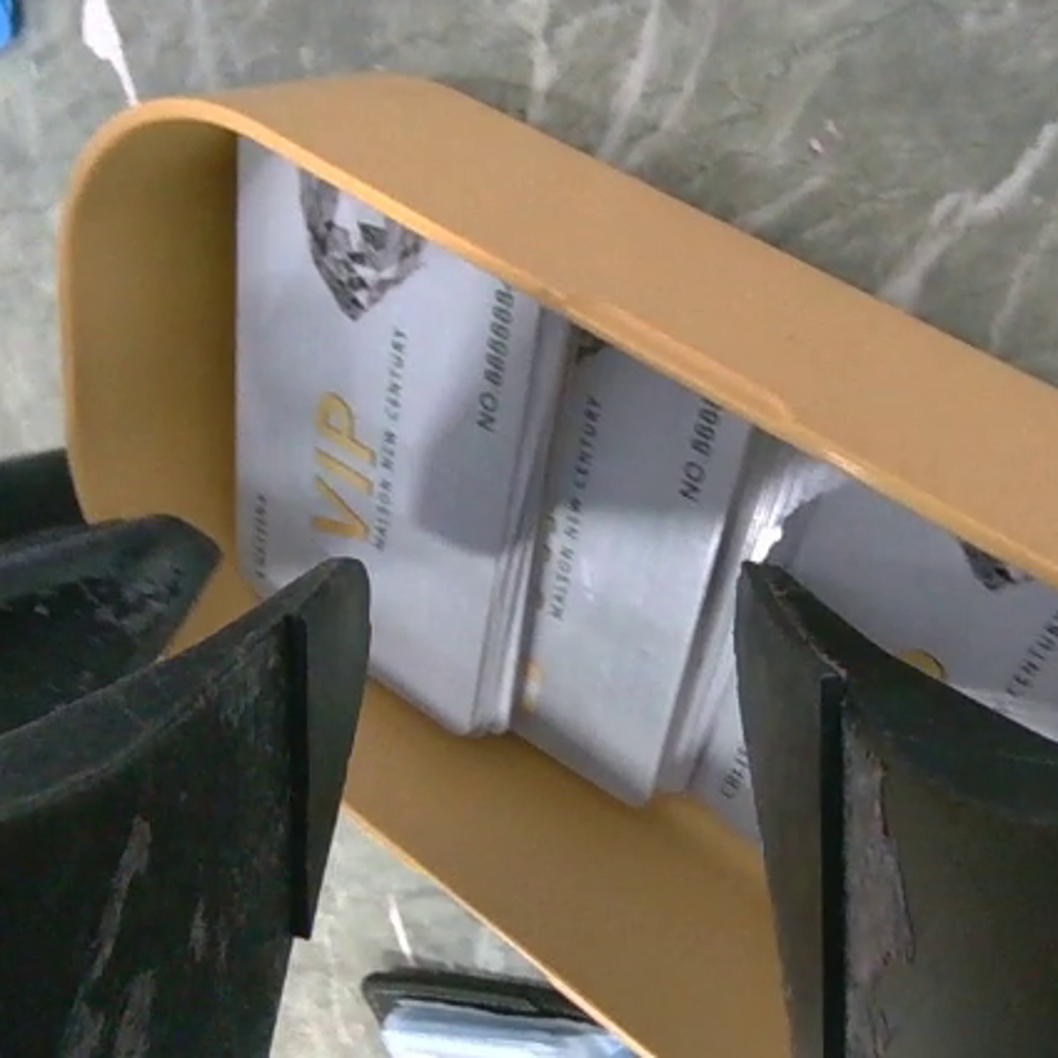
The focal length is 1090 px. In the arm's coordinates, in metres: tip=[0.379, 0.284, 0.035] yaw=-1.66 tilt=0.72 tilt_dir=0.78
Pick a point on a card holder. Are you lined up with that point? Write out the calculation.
Card holder: at (622, 889)
Spot straight below the gripper: (580, 568)
Offset right in the picture ≈ 0.011 m
Offset up in the picture ≈ -0.053 m
Picture right, in the arm's axes = (cos(yaw), sin(yaw)) = (cos(-1.66), sin(-1.66)) = (-0.089, -0.996)
Picture up, in the arm's axes = (-sin(yaw), cos(yaw)) = (0.996, -0.089)
Move = offset right × picture right + offset up × picture up = 0.011 × (-0.089, -0.996) + (-0.053) × (0.996, -0.089) = (-0.054, -0.006) m
New position = tip + move = (0.379, 0.284) + (-0.054, -0.006) = (0.325, 0.278) m
Distance to move = √((-0.054)² + (-0.006)²) = 0.054 m
Lined up (within 0.02 m)? 0.054 ≥ 0.02, so no
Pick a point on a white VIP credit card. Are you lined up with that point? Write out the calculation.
White VIP credit card: at (385, 335)
Spot straight below the gripper: (580, 568)
Offset right in the picture ≈ -0.027 m
Offset up in the picture ≈ 0.032 m
Picture right, in the arm's axes = (cos(yaw), sin(yaw)) = (cos(-1.66), sin(-1.66)) = (-0.089, -0.996)
Picture up, in the arm's axes = (-sin(yaw), cos(yaw)) = (0.996, -0.089)
Move = offset right × picture right + offset up × picture up = -0.027 × (-0.089, -0.996) + 0.032 × (0.996, -0.089) = (0.034, 0.024) m
New position = tip + move = (0.379, 0.284) + (0.034, 0.024) = (0.413, 0.308) m
Distance to move = √(0.034² + 0.024²) = 0.042 m
Lined up (within 0.02 m)? 0.042 ≥ 0.02, so no
